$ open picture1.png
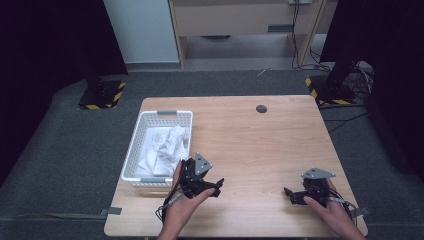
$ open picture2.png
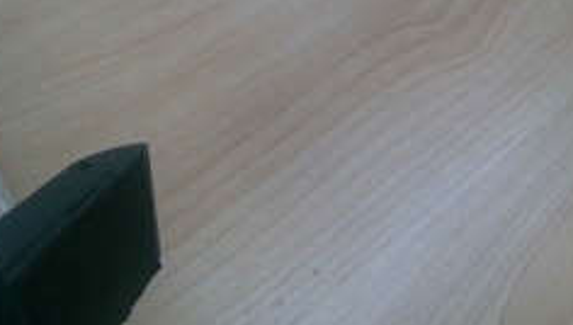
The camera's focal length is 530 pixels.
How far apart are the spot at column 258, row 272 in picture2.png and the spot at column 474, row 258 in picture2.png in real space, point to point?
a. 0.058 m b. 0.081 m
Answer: b.
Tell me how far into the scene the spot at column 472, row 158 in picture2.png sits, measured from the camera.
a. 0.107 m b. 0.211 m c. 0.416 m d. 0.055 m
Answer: b.
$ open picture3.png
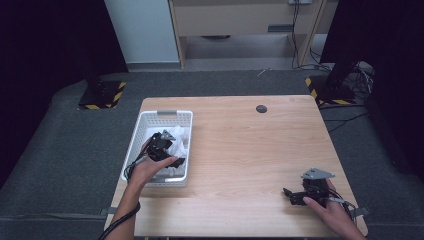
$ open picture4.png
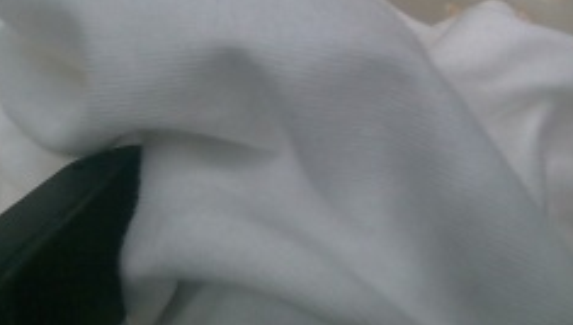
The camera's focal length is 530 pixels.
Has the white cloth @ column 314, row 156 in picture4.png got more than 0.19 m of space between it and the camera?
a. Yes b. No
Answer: b.
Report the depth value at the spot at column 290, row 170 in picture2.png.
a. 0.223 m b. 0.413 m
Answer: a.
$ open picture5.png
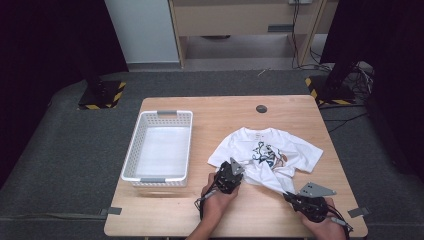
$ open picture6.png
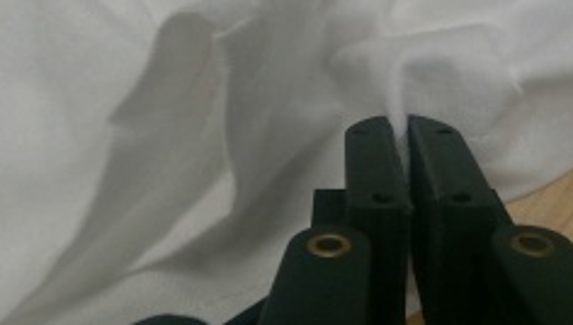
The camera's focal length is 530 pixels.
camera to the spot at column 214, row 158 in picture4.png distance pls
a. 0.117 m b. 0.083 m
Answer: b.
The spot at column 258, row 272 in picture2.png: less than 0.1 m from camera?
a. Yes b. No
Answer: b.
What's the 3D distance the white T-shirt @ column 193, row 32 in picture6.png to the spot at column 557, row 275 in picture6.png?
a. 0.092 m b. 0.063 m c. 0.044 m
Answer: a.
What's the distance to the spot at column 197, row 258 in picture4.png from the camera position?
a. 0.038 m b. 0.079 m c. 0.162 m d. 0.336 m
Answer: b.
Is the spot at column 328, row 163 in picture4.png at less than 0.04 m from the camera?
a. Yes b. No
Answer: b.
